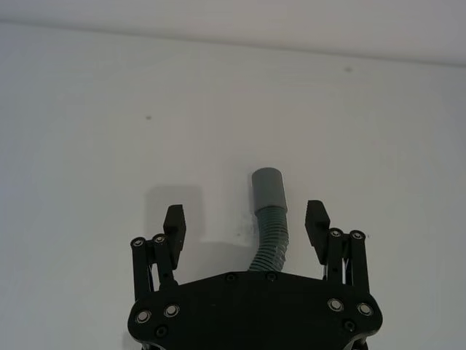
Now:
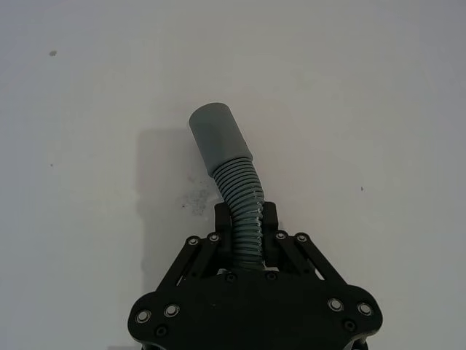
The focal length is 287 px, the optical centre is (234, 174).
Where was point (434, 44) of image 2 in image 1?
[425, 137]
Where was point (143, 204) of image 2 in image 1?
[209, 231]
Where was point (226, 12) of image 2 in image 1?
[273, 100]
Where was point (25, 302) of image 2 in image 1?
[123, 290]
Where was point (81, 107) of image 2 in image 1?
[168, 158]
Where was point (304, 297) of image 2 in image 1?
on the gripper
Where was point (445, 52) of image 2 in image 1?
[433, 144]
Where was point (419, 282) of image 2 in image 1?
[409, 312]
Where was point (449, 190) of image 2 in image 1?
[434, 246]
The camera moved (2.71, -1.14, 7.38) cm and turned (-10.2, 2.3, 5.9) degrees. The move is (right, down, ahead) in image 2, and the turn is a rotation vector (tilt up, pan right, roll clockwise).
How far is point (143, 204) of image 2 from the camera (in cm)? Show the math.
In image 1: (209, 231)
Lens distortion: small
With the camera's turn undone = (209, 231) rotated by (10.2, -2.3, -5.9) degrees = (201, 182)
Disparity in x = 201 − 143 = 58 px
Pixels from centre = 201 − 234 = -33 px
Depth = (focal length × move right − pixels from centre × move ahead) / disparity = (287 × 2.71 − (-33) × 7.38) / 58 = (777.77 − (-243.54)) / 58 = 1021.31 / 58 = 17.6 cm
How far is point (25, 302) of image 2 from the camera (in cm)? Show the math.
In image 1: (123, 290)
Lens distortion: small
With the camera's turn undone = (123, 290) rotated by (10.2, -2.3, -5.9) degrees = (126, 246)
Disparity in x = 126 − 25 = 101 px
Pixels from centre = 126 − 234 = -108 px
Depth = (focal length × move right − pixels from centre × move ahead) / disparity = (287 × 2.71 − (-108) × 7.38) / 101 = (777.77 − (-797.04)) / 101 = 1574.81 / 101 = 15.6 cm
